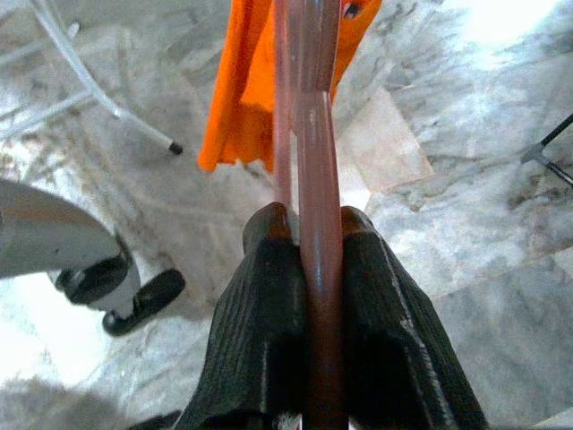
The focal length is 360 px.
From the camera's viewpoint, the farther of the spot at (54, 152) and the spot at (109, 238) is the spot at (54, 152).
The distance between the lens and the spot at (56, 113) is 101.5 centimeters.
Measured from the camera, the spot at (425, 71) is 115.6 centimeters away.
The real-world distance between the spot at (158, 89) and the spot at (109, 238) is approximately 72.1 centimeters.
The camera sees the spot at (398, 124) at a depth of 105.9 centimeters.
In this image, the depth of the spot at (129, 62) is roughly 110.3 centimeters.
Along the camera's viewing axis, the spot at (158, 89) is 106.6 centimeters out.
